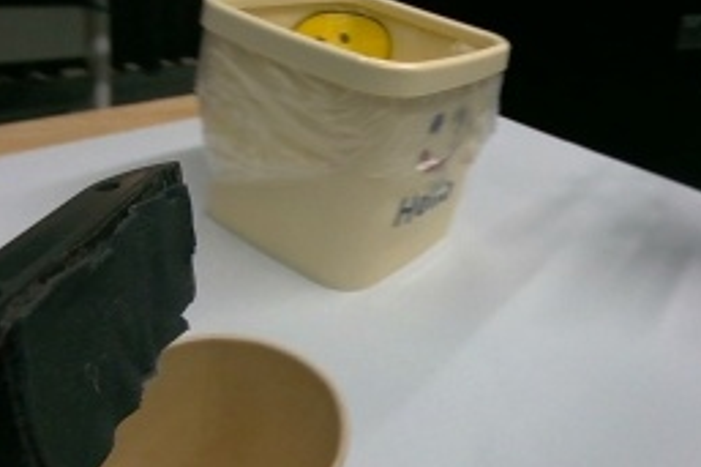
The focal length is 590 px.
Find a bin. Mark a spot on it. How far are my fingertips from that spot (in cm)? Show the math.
Where the fingertips would meet: pixel (476, 200), depth: about 11.2 cm
Bin: pixel (345, 132), depth: about 31.9 cm
Forward = object depth - fingertip depth = 31.9 - 11.2 = 20.7 cm
Right of the fingertips: about -5.1 cm
Down from the fingertips: about -2.4 cm
Total distance = sqrt(forward^2 + right^2 + down^2) = sqrt(20.7^2 + (-5.1)^2 + (-2.4)^2) = 21.5 cm
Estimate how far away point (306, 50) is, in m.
0.314
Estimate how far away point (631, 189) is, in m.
0.627
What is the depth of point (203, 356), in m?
0.189
